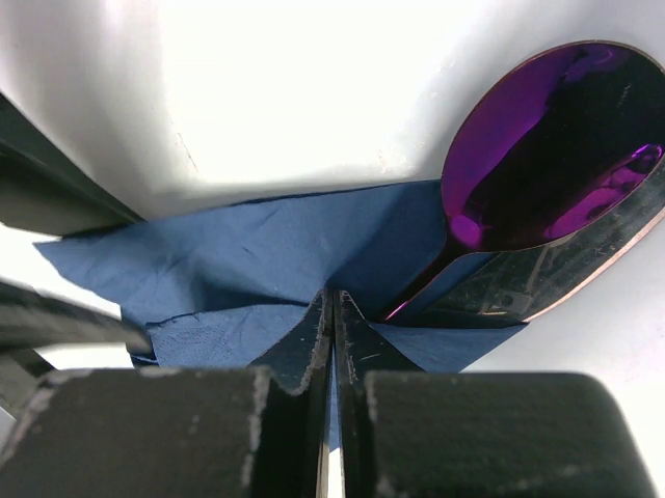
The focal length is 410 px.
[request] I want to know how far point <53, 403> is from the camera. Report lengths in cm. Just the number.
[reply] 3.3
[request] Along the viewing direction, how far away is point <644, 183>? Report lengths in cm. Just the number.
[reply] 9.4
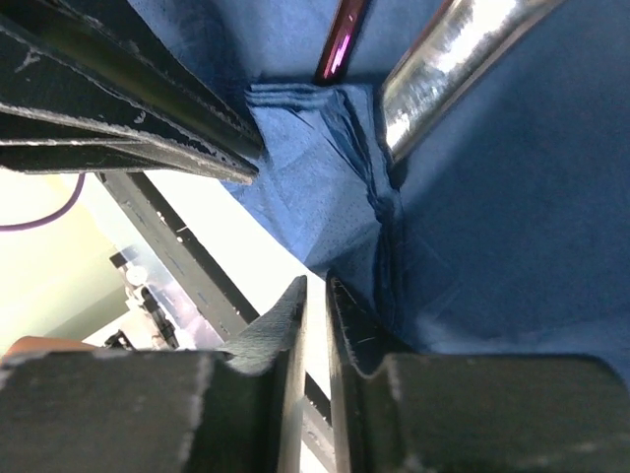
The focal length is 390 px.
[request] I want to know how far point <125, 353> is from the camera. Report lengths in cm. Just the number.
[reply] 3.5
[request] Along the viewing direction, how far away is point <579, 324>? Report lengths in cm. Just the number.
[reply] 7.9
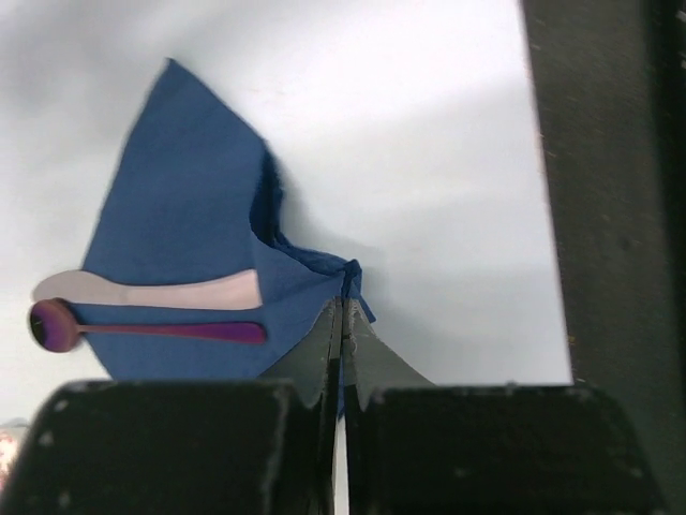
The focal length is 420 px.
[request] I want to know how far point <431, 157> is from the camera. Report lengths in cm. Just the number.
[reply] 16.4
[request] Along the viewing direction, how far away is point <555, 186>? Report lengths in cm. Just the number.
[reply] 14.8
